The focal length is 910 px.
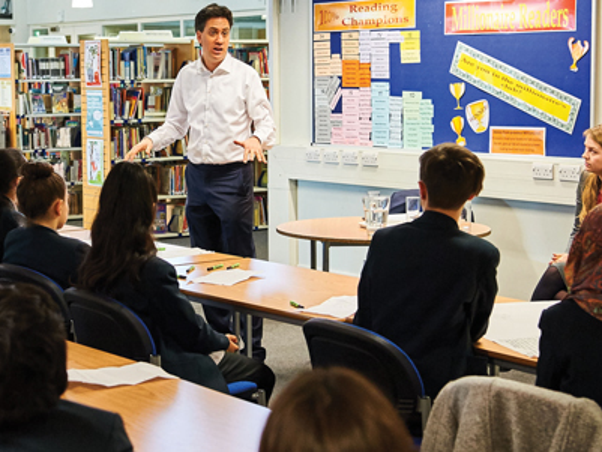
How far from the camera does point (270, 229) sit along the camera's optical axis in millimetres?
7052

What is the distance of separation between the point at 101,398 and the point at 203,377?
683mm

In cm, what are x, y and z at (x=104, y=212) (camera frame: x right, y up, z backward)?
(-61, 4, -281)

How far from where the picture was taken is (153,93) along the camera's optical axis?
29.7ft

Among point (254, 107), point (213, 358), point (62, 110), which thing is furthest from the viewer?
point (62, 110)

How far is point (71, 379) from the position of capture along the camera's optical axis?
2215 millimetres

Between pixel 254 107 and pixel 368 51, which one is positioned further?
pixel 368 51

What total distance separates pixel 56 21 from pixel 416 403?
48.5 feet

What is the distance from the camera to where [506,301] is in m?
3.22

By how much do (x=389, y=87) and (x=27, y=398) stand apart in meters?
5.14

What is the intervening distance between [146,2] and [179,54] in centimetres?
539

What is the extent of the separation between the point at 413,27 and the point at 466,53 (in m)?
0.46

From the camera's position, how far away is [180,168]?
30.6 feet

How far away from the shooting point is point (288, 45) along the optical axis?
6.82m

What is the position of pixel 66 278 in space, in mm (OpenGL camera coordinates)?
(-835, -187, -3212)

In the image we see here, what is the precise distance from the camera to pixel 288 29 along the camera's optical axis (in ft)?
22.3

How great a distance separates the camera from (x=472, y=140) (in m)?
5.85

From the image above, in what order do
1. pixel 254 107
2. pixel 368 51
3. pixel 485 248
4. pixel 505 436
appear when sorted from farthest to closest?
pixel 368 51 > pixel 254 107 > pixel 485 248 > pixel 505 436

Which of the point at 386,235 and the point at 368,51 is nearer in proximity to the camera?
the point at 386,235

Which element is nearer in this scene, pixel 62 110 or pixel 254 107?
pixel 254 107

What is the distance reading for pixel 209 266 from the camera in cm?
385

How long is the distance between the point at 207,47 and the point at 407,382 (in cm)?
297

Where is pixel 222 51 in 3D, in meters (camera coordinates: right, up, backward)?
(-0.42, 0.95, -4.94)
